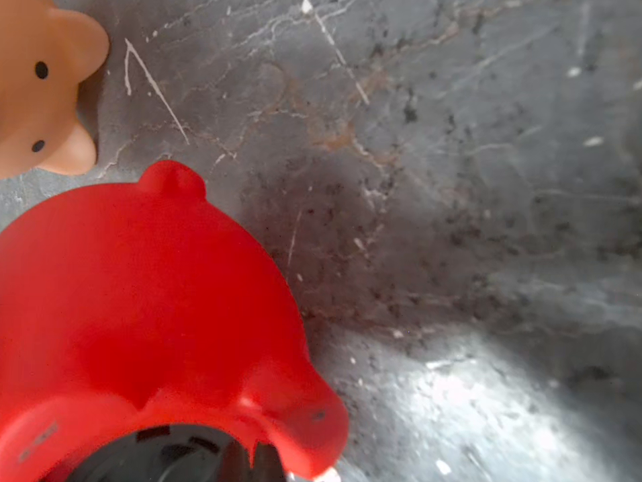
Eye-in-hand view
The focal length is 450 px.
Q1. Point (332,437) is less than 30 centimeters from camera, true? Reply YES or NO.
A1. YES.

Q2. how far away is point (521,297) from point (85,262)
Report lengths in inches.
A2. About 3.8 inches apart.

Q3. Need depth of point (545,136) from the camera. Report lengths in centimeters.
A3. It's 9.9 centimeters away.

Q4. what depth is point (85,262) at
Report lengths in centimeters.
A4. That's 9.5 centimeters.

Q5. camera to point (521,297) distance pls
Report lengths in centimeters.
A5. About 10.8 centimeters from the camera.

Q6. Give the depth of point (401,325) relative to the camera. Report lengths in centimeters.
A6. Roughly 12.9 centimeters.

